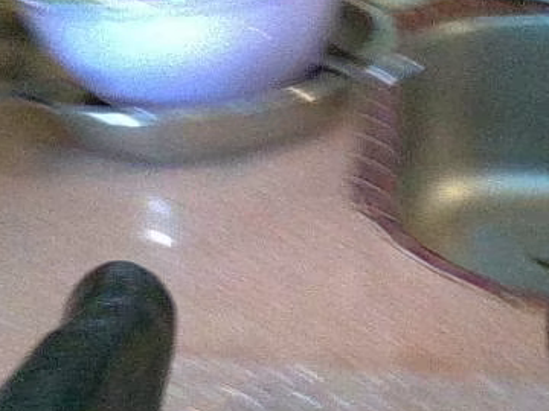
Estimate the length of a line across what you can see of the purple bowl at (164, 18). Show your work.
True size ≈ 12.6 cm
Endpoints: (25, 18), (334, 18)
Size in pixels = 334 - 25 = 309 px
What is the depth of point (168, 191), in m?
0.243
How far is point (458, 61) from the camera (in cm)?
42.2
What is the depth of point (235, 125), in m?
0.237
